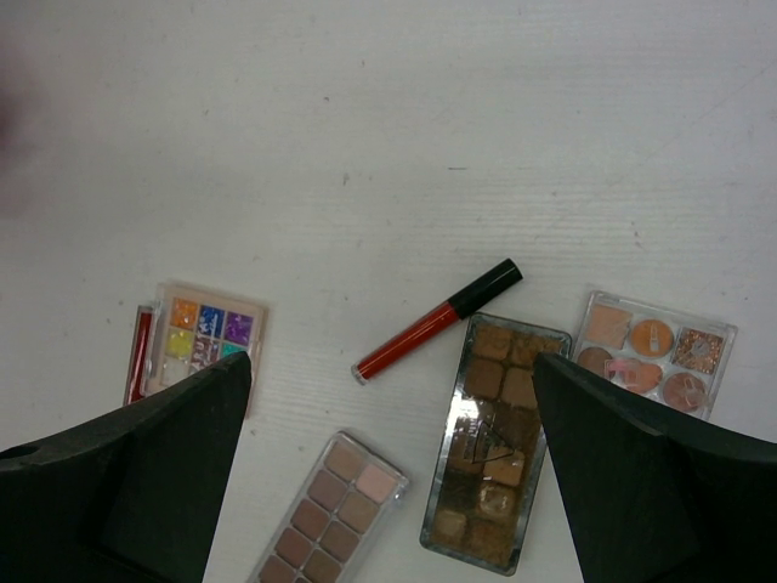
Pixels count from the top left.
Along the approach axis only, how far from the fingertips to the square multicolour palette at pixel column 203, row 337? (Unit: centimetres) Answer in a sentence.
The approach depth from the fingertips to the square multicolour palette at pixel column 203, row 337 is about 9 centimetres.
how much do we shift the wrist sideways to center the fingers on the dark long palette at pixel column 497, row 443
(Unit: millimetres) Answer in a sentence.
The side offset from the fingertips to the dark long palette at pixel column 497, row 443 works out to 55 millimetres to the right.
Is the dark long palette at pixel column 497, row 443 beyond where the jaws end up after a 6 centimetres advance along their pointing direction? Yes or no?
no
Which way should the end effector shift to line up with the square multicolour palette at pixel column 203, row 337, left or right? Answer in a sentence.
The lateral correction needed for the square multicolour palette at pixel column 203, row 337 is to the left.
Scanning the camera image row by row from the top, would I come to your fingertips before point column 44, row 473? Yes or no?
Yes.
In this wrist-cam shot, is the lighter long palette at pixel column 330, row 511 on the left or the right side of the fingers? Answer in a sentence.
To center on the lighter long palette at pixel column 330, row 511, the arm must translate left.
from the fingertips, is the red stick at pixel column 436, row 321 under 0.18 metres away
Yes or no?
yes
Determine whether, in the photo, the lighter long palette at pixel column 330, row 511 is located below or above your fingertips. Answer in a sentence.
The lighter long palette at pixel column 330, row 511 appears below the fingertips in the photo.
